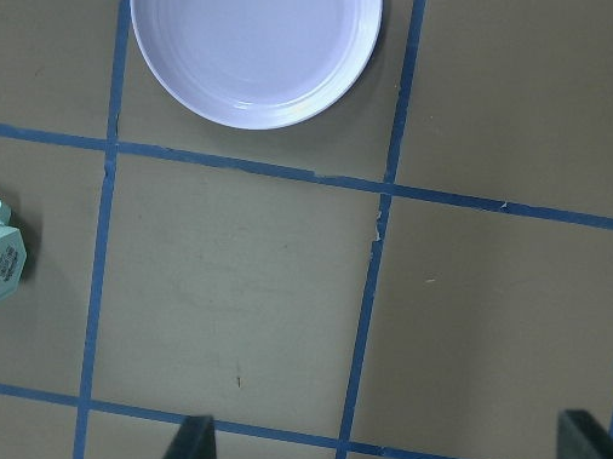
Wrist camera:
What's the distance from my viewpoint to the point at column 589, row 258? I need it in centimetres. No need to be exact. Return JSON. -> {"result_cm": 47}
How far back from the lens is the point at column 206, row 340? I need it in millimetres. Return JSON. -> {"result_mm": 514}
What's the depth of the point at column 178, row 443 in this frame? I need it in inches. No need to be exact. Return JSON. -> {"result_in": 5}
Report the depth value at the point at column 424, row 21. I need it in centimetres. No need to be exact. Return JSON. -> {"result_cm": 46}
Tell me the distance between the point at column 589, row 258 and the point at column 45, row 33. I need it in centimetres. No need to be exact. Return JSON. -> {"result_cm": 50}
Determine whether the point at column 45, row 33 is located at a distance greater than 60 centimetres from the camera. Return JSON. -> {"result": false}
